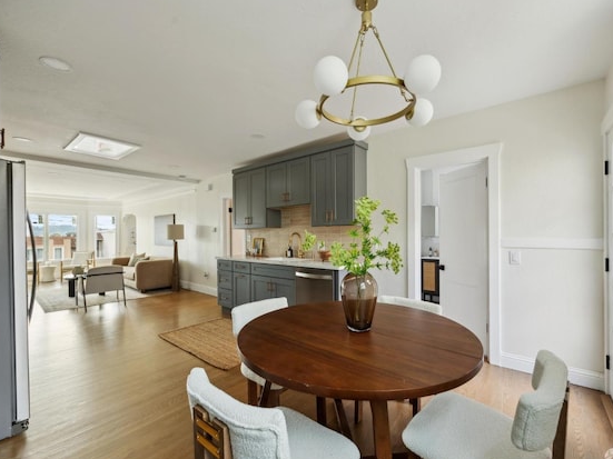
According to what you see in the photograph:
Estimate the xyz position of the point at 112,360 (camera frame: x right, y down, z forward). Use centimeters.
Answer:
(-192, 132, 305)

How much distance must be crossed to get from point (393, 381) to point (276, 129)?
10.3 ft

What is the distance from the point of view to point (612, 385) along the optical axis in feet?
6.61

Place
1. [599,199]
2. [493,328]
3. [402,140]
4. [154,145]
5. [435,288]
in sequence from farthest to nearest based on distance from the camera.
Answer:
[435,288], [154,145], [402,140], [493,328], [599,199]

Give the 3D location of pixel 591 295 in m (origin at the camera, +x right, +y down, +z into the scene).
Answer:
(2.28, 0.52, 2.20)

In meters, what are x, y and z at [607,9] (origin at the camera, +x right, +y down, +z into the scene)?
(1.63, -1.19, 1.50)

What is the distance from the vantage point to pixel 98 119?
129 inches

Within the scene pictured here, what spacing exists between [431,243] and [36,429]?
228 inches

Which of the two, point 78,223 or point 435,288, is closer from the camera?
point 435,288

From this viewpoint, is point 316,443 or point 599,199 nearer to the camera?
point 316,443

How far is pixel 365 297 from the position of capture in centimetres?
136

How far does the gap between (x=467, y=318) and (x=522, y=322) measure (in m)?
0.51

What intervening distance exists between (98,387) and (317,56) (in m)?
3.11

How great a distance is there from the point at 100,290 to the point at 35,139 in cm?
254

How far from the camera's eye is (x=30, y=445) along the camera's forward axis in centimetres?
186

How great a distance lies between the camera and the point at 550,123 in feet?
7.78

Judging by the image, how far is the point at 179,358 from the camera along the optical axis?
304cm

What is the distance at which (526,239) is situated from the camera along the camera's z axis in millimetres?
2471

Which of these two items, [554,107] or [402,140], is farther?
[402,140]

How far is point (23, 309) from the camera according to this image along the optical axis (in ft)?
6.60

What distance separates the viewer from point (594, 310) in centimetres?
219

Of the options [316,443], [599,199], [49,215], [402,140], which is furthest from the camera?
[49,215]

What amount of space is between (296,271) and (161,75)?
242cm
